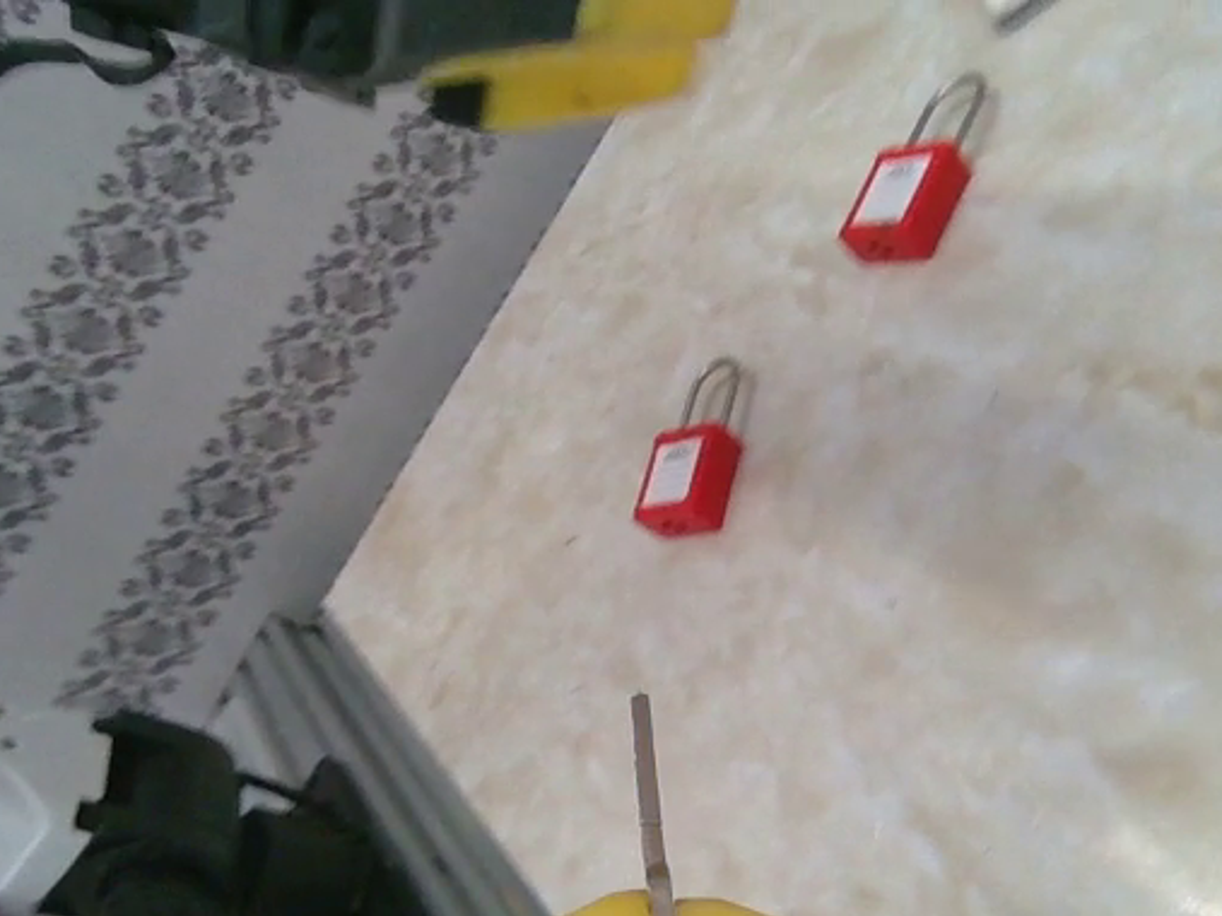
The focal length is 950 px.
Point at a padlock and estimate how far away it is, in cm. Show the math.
Position in the image: (912, 191)
Edges: (886, 150), (964, 189)
Size in the image = sqrt((964 - 886)^2 + (189 - 150)^2) = 87 px
Real size ≈ 3.8 cm
Distance = focal length * real size / size in the image = 950 * 3.8 / 87 = 41.5 cm
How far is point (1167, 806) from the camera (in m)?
0.245
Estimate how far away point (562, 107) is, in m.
0.273
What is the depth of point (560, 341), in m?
0.587
